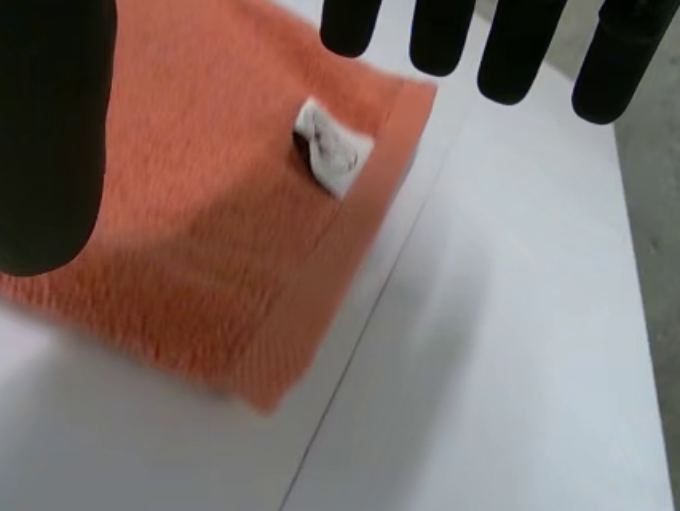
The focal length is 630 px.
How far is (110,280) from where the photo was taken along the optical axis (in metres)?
0.17

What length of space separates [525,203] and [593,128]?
23.6cm

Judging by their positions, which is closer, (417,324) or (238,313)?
(238,313)

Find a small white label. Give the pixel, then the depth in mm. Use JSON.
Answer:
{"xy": [332, 147], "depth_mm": 253}

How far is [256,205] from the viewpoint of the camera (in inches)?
8.49

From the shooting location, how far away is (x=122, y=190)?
0.19 m

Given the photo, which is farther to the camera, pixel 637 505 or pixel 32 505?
pixel 637 505

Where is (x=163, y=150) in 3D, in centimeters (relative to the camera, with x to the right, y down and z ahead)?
(-6.0, -3.6, 21.2)

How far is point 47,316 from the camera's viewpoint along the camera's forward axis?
0.15m

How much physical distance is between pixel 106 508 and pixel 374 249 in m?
0.13

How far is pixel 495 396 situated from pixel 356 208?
8.5cm

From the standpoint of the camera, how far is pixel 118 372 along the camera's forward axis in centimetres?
15.1

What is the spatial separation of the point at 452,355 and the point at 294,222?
0.07 m

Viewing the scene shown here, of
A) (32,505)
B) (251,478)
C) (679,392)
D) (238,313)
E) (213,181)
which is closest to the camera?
(32,505)

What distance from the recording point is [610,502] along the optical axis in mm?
207

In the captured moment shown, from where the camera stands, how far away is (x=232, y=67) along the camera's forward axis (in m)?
0.27

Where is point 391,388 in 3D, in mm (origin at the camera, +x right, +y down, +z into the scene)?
(16, 40, 192)

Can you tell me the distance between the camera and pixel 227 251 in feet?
0.64
